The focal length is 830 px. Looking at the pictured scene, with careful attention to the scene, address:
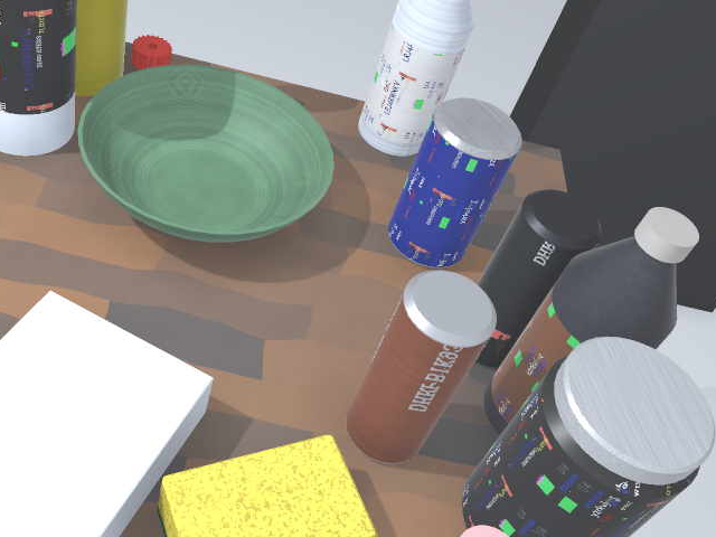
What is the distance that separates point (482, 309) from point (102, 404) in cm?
21.7

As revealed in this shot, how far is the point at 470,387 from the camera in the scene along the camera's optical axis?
590 mm

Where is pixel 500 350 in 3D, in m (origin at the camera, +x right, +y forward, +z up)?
(0.100, 0.589, -0.058)

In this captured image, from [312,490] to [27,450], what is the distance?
0.15m

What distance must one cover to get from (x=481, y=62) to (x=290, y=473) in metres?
2.36

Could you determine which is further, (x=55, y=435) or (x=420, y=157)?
(x=420, y=157)

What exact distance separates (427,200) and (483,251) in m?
0.10

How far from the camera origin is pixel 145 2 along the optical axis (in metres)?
2.40

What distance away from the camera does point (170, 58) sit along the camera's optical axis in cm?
74.0

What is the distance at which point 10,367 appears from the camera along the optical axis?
0.46 meters

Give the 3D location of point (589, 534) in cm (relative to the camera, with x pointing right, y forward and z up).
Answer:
(12.1, 44.1, -13.9)

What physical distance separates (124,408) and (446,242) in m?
0.28

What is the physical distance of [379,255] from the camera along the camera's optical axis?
0.66 metres

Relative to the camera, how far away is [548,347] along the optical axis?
0.51 metres

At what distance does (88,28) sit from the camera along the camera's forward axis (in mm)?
644

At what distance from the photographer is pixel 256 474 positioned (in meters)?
0.46

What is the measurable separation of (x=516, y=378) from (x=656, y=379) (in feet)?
0.38

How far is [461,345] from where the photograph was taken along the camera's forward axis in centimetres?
43.8

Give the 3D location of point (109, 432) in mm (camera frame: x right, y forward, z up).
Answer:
(-136, 450, -90)
